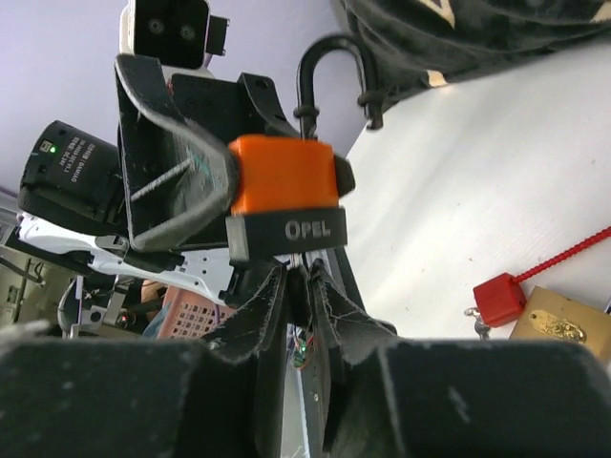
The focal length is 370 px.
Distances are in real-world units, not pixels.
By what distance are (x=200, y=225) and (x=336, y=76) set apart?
0.613 metres

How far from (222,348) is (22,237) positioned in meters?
0.475

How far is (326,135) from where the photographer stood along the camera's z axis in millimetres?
741

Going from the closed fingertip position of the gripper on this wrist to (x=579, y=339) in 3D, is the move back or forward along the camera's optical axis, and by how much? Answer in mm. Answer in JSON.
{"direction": "forward", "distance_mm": 74}

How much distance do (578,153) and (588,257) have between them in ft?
0.287

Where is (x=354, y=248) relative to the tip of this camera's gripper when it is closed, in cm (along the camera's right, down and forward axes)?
(7.6, 1.1, 41.1)

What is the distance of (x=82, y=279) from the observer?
72.9cm

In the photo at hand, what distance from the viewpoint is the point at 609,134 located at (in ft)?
0.883

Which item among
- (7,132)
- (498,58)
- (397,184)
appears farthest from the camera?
(7,132)

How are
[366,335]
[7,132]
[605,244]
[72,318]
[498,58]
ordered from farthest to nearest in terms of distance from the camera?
1. [72,318]
2. [7,132]
3. [498,58]
4. [605,244]
5. [366,335]

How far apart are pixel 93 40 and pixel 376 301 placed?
1.944 feet

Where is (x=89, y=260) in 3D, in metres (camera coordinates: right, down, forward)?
(-0.289, 0.041, 0.494)

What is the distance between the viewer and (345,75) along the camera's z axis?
0.683 metres

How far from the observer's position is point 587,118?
289 mm

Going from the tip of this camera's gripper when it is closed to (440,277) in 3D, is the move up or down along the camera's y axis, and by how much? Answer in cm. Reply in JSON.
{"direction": "down", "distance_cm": 3.0}

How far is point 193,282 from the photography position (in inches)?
19.56

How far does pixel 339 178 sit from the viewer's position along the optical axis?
145 millimetres

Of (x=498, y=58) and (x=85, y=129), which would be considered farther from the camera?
(x=85, y=129)

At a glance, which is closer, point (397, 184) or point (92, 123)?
point (397, 184)

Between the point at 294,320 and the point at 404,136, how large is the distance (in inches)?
18.16

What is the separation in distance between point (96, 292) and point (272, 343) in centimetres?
91.4

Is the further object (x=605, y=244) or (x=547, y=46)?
(x=547, y=46)

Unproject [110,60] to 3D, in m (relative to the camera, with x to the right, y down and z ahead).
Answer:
(-0.321, -0.279, 0.607)

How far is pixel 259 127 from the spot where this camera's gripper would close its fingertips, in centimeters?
9.5

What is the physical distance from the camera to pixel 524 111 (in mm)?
350

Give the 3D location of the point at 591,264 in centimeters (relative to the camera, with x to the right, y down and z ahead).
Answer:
(19.2, 2.3, 24.8)

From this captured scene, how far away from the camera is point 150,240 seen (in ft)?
0.532
